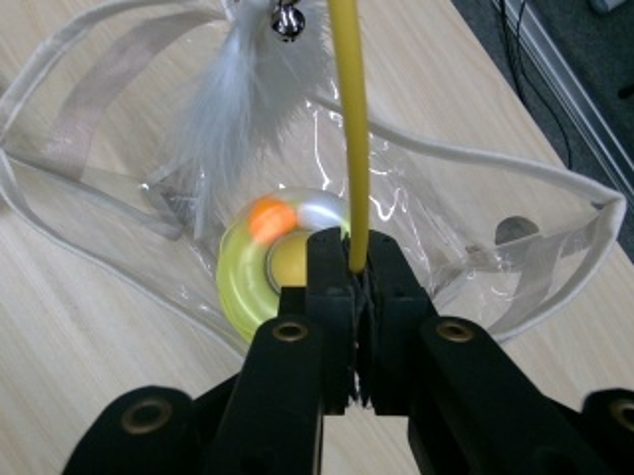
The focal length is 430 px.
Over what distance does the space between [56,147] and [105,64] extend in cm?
6.2

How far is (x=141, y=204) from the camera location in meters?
0.369

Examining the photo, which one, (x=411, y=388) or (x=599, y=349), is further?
(x=599, y=349)

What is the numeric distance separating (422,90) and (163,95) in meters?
0.240

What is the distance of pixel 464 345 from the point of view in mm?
68

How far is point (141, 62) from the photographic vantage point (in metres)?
0.283

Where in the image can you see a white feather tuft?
[218,109]

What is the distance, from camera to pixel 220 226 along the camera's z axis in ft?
1.242

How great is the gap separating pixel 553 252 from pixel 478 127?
8.77 inches

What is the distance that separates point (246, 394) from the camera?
5.8 centimetres

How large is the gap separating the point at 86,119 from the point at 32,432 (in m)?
0.260

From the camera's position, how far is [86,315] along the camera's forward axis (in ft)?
1.178

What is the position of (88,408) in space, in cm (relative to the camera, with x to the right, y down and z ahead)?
(-19.1, 14.3, 35.4)

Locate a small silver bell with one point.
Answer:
(288, 20)

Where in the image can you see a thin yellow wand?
(347, 119)

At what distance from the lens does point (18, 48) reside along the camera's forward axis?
367mm

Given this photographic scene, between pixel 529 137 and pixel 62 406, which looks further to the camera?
pixel 529 137

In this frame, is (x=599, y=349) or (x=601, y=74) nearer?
(x=599, y=349)

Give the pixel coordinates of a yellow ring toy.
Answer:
(252, 272)

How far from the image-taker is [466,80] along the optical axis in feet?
1.376

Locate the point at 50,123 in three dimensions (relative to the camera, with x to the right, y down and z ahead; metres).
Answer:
(-0.230, -0.098, 0.365)
